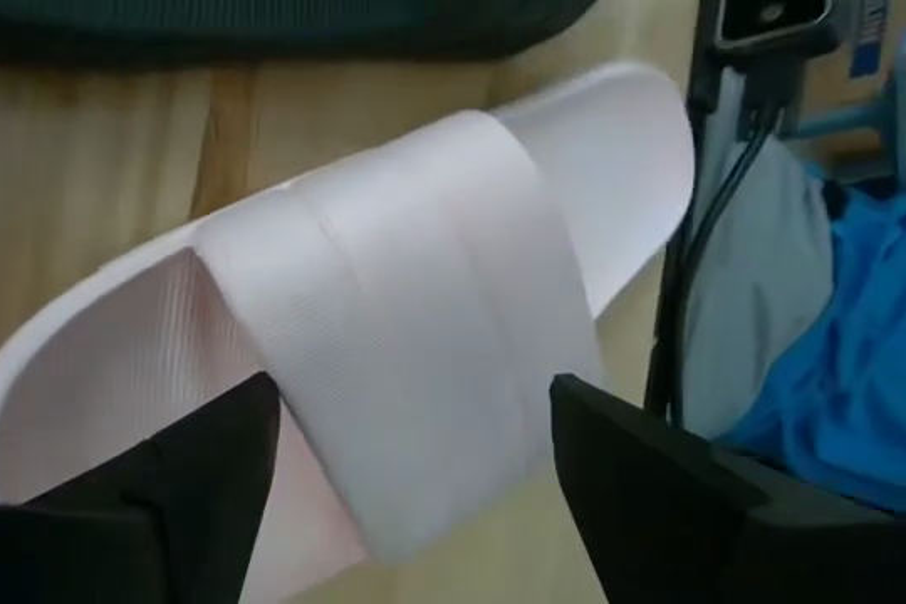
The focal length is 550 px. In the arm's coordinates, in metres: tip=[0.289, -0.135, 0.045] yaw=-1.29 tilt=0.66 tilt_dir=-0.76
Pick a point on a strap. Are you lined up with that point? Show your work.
Strap: at (405, 336)
Spot straight below the gripper: (405, 396)
Error right in the picture ≈ -0.001 m
Error up in the picture ≈ 0.013 m
Picture right, in the arm's axes = (cos(yaw), sin(yaw)) = (cos(-1.29), sin(-1.29)) = (0.277, -0.961)
Picture up, in the arm's axes = (-sin(yaw), cos(yaw)) = (0.961, 0.277)
Move = error right × picture right + error up × picture up = -0.001 × (0.277, -0.961) + 0.013 × (0.961, 0.277) = (0.012, 0.005) m
Target = tip + move = (0.289, -0.135) + (0.012, 0.005) = (0.301, -0.130) m
Length of the move = √(0.012² + 0.005²) = 0.013 m
Lined up (within 0.02 m)? 0.013 < 0.02, so yes
